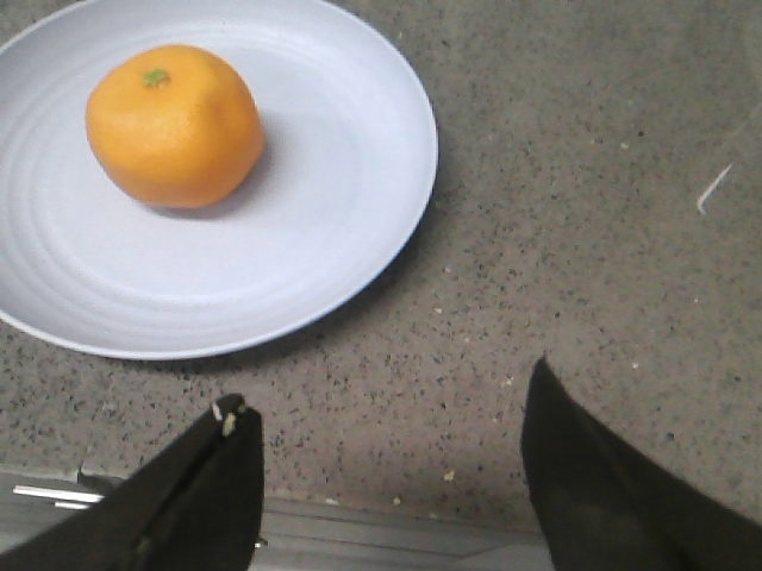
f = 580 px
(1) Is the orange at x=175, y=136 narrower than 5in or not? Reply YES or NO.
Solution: YES.
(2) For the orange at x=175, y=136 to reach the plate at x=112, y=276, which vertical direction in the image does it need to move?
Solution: Down.
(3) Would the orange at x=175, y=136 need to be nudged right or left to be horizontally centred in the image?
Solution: Right.
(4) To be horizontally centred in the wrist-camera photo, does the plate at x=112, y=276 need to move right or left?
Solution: Right.
